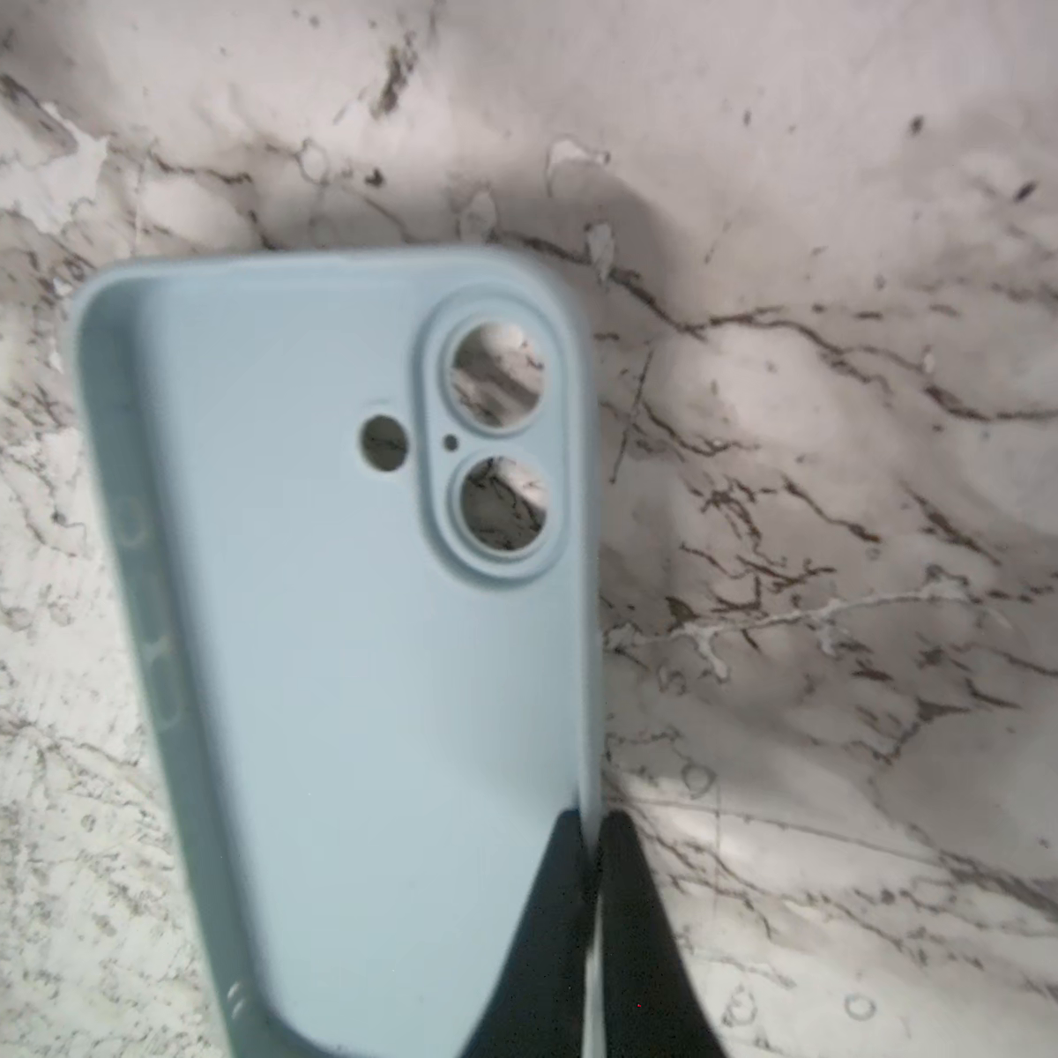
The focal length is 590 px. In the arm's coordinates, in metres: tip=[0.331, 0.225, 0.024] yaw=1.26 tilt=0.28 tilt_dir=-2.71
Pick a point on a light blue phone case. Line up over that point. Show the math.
Light blue phone case: pixel (371, 663)
Going straight down, the gripper lands at: (606, 783)
Offset right in the picture ≈ -0.045 m
Offset up in the picture ≈ 0.018 m
Picture right, in the arm's axes = (cos(yaw), sin(yaw)) = (cos(1.26), sin(1.26)) = (0.306, 0.952)
Picture up, in the arm's axes = (-sin(yaw), cos(yaw)) = (-0.952, 0.306)
Move = offset right * picture right + offset up * picture up = -0.045 * (0.306, 0.952) + 0.018 * (-0.952, 0.306) = (-0.031, -0.037) m
Goal = tip + move = (0.331, 0.225) + (-0.031, -0.037) = (0.300, 0.188) m
Length of the move = sqrt((-0.031)^2 + (-0.037)^2) = 0.048 m
Lined up to begin with (within 0.02 m)? 0.048 >= 0.02, so no
